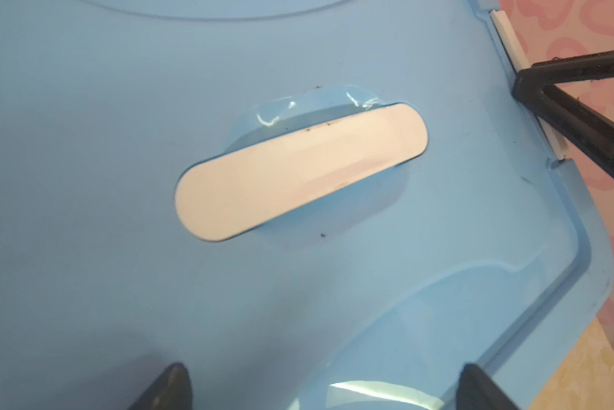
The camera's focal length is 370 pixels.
**Question:** Give me the fingertip distance to the blue lid seen at (x=77, y=24). In centimetres, please.
**Answer:** 12.2 centimetres

